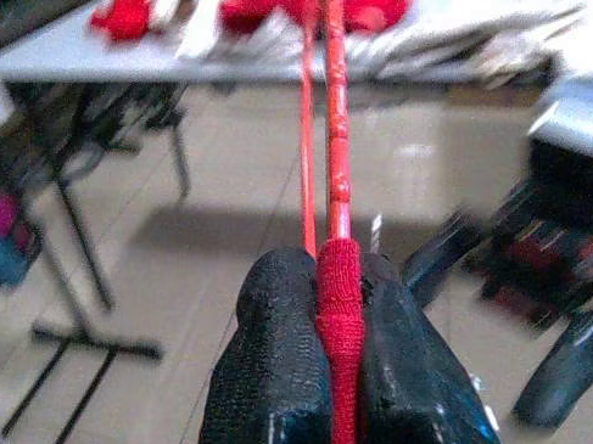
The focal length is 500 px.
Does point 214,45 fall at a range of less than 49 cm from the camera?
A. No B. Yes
A
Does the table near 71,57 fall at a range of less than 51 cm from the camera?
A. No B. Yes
A
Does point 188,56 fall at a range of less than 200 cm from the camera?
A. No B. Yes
B
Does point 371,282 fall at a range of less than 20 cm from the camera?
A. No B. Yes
B
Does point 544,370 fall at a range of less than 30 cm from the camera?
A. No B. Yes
B
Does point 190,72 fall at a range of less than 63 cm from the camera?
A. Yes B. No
B
